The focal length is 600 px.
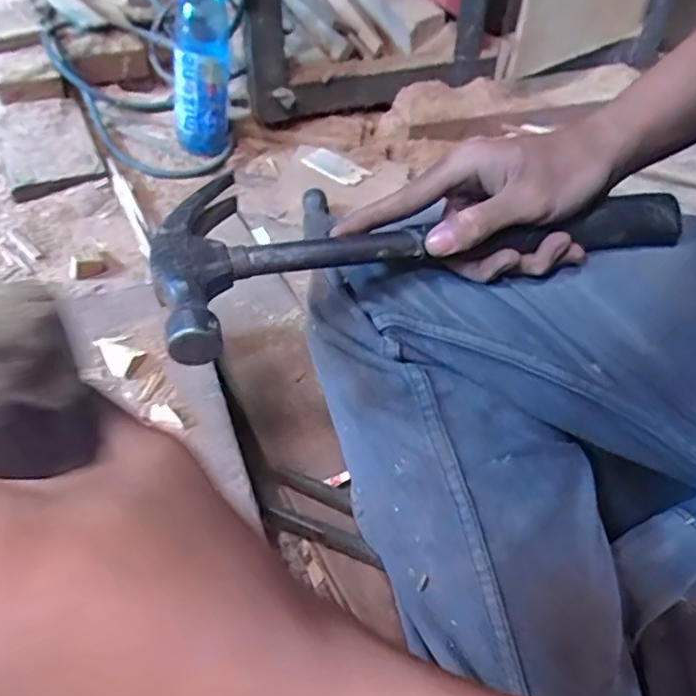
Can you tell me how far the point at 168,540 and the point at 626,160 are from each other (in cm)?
33.7

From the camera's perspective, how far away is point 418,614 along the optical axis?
13.28 inches

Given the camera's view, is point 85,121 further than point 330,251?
Yes

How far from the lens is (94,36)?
76.7cm

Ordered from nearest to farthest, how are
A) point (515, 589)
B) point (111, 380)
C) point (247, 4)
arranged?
point (515, 589) → point (111, 380) → point (247, 4)

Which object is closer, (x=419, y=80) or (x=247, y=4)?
(x=247, y=4)

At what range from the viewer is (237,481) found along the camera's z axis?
372mm

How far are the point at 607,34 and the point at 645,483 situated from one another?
701mm

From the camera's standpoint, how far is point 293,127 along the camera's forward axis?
30.25 inches

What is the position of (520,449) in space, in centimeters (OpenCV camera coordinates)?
(10.1, 6.0, 34.5)

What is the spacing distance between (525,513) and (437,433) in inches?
2.62

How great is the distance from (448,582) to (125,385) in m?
0.253

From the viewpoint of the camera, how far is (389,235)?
0.350 metres

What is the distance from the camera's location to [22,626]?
0.114m

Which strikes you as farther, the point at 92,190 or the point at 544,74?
the point at 544,74

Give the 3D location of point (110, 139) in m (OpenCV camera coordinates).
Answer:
(-0.291, -0.253, 0.758)

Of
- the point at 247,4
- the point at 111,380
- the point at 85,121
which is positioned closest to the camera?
the point at 111,380

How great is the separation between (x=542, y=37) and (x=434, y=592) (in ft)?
2.264

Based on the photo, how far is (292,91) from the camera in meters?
0.748

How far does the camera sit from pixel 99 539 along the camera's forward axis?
125 millimetres

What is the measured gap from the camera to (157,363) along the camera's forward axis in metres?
0.433

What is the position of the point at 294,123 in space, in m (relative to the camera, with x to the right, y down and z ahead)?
(-0.066, -0.277, 0.765)

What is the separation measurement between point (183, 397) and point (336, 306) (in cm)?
12.7
